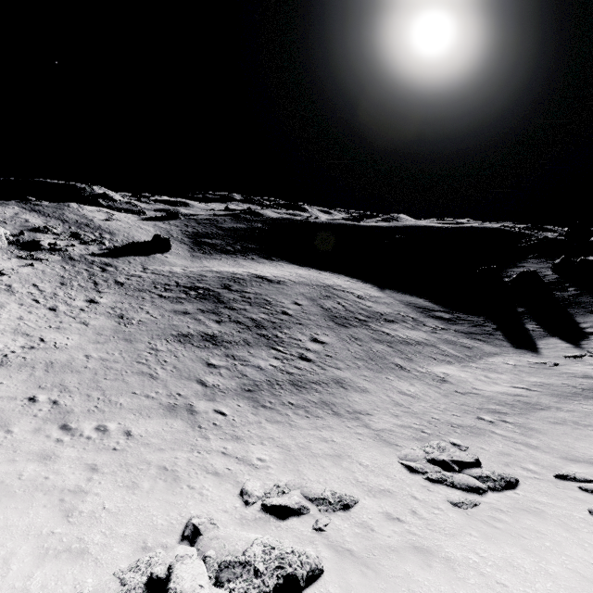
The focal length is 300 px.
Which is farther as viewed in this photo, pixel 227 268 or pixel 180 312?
pixel 227 268

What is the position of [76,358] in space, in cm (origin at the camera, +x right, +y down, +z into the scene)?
(-1241, 347, 1672)

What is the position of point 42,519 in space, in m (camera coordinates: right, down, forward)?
(-6.09, 5.33, 7.10)

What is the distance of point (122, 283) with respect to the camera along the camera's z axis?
31484 mm

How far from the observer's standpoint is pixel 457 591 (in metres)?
6.04

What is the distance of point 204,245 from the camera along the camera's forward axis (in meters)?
56.0

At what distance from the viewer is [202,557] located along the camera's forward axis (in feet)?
21.1

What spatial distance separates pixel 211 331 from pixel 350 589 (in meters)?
18.8

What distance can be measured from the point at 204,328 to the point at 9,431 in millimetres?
13185

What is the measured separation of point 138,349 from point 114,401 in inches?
228

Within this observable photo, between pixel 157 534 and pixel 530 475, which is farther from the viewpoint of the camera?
pixel 530 475

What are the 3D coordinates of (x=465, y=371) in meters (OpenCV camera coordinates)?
(11.84, 5.22, 20.77)

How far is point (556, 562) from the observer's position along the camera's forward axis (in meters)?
6.70

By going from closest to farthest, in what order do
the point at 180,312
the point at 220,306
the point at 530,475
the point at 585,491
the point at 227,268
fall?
the point at 585,491 < the point at 530,475 < the point at 180,312 < the point at 220,306 < the point at 227,268

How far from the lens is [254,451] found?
11211 millimetres

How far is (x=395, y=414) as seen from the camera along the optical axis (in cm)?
1512

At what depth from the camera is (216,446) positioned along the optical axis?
1136 centimetres

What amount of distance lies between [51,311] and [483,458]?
2832cm

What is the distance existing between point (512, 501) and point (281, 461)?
741 centimetres

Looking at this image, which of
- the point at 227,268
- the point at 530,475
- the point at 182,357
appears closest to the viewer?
the point at 530,475

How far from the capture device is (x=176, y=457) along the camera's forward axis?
10383 millimetres

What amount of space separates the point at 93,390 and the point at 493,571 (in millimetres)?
15993
